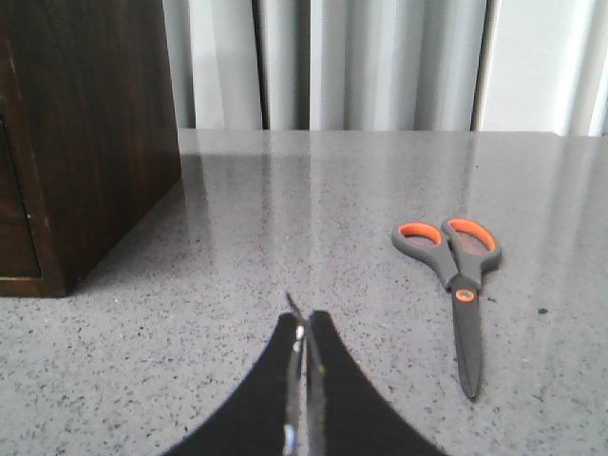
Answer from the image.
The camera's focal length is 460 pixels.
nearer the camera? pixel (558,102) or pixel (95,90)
pixel (95,90)
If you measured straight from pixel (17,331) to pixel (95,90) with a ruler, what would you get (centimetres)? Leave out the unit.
16.6
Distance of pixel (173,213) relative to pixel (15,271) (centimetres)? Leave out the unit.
15.3
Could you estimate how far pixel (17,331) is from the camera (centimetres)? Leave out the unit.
27.3
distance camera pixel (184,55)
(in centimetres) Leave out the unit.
72.5
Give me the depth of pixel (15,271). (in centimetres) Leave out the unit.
29.7
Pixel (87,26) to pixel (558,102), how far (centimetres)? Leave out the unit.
63.7
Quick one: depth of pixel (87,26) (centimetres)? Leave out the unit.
31.5
